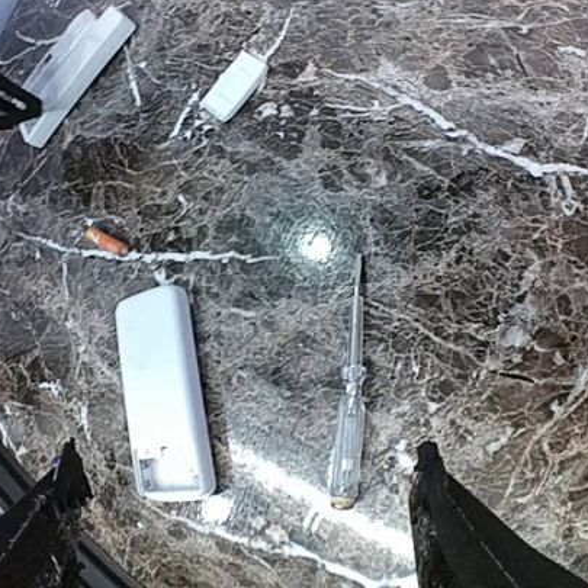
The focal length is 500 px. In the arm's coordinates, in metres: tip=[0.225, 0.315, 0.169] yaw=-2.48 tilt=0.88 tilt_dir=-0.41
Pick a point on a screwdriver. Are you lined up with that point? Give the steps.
Screwdriver: pixel (350, 417)
Going straight down, the gripper lands at: (406, 428)
Offset right in the picture ≈ -0.027 m
Offset up in the picture ≈ 0.007 m
Picture right, in the arm's axes = (cos(yaw), sin(yaw)) = (cos(-2.48), sin(-2.48)) = (-0.789, -0.614)
Picture up, in the arm's axes = (-sin(yaw), cos(yaw)) = (0.614, -0.789)
Move = offset right × picture right + offset up × picture up = -0.027 × (-0.789, -0.614) + 0.007 × (0.614, -0.789) = (0.026, 0.011) m
Goal = tip + move = (0.225, 0.315) + (0.026, 0.011) = (0.251, 0.326) m
Length of the move = √(0.026² + 0.011²) = 0.028 m
Lined up (within 0.02 m)? 0.028 ≥ 0.02, so no
